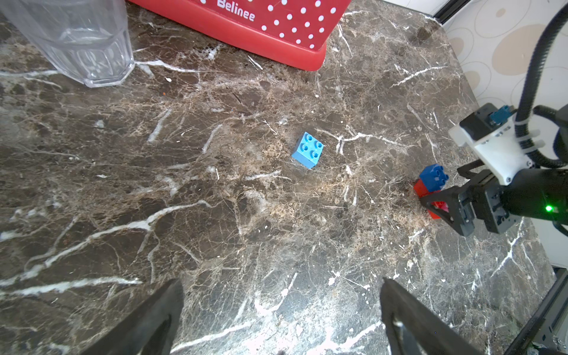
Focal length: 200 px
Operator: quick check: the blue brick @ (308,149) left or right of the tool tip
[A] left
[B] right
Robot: B
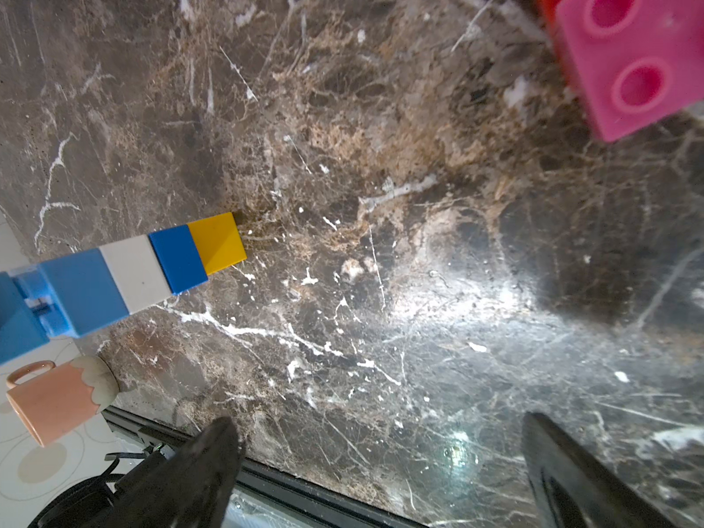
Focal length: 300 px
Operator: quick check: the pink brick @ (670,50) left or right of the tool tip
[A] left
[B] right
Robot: B
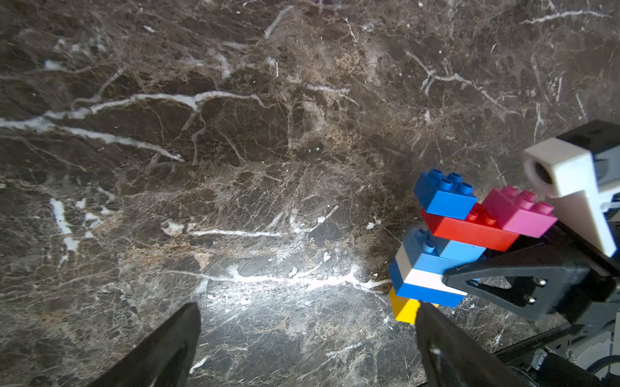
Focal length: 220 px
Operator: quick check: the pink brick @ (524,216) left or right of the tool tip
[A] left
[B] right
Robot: B
